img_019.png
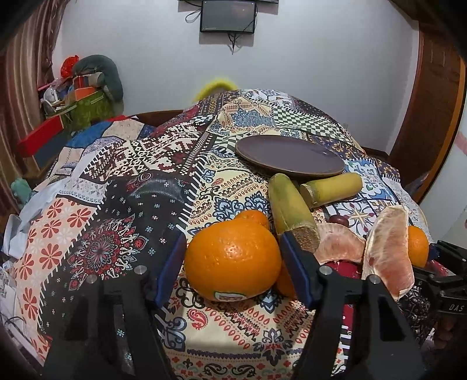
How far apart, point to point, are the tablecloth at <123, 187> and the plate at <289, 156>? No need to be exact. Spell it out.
eleven inches
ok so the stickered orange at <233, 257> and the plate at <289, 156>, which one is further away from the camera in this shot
the plate
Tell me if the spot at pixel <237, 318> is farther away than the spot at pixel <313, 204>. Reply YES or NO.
NO
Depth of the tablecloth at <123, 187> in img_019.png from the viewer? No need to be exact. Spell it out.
eight inches
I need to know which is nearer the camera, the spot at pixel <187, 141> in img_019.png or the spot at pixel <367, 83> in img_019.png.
the spot at pixel <187, 141> in img_019.png
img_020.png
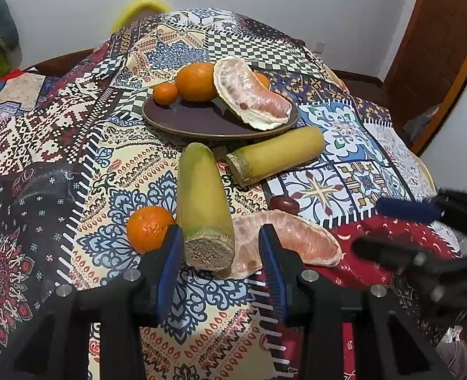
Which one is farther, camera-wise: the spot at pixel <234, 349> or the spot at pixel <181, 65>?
the spot at pixel <181, 65>
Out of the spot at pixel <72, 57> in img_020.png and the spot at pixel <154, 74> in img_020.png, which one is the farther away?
the spot at pixel <72, 57> in img_020.png
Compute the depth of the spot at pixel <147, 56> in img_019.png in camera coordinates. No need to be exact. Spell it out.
forty inches
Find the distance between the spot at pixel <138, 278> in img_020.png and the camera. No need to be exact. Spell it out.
three inches
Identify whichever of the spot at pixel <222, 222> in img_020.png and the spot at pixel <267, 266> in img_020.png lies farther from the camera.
the spot at pixel <222, 222> in img_020.png
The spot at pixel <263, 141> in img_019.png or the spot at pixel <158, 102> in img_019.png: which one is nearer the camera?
the spot at pixel <263, 141> in img_019.png
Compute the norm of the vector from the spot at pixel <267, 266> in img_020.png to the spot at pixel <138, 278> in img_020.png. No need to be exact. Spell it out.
two inches
